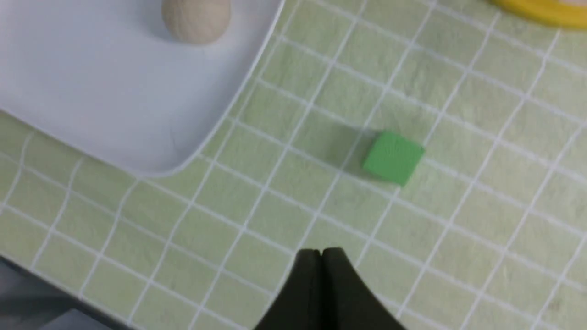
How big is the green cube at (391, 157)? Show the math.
Real span ~ 3.5 cm
Edge pixels: (371, 147), (414, 168)
Apparent span = sqrt((414 - 371)**2 + (168 - 147)**2) = 48 px
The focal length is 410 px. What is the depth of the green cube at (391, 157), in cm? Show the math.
Distance from the camera = focal length * real span / apparent span = 410 * 3.5 / 48 = 29.9 cm
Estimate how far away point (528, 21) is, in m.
0.333
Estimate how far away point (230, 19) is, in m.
0.333
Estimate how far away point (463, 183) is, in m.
0.339
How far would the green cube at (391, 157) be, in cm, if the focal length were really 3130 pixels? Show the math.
Distance from the camera = focal length * real span / apparent span = 3130 * 3.5 / 48 = 228.2 cm
